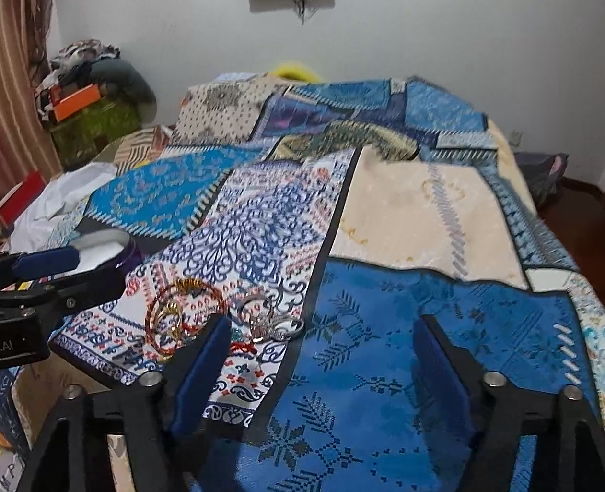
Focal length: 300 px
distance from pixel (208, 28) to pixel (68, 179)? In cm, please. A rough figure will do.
~105 centimetres.
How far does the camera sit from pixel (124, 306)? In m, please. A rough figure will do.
~0.19 metres.
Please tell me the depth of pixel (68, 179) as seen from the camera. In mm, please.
~769 millimetres.
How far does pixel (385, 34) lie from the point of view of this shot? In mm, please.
~1103 millimetres.
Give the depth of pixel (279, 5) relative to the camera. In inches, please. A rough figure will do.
~43 inches.
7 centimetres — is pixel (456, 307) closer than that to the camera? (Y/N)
N.
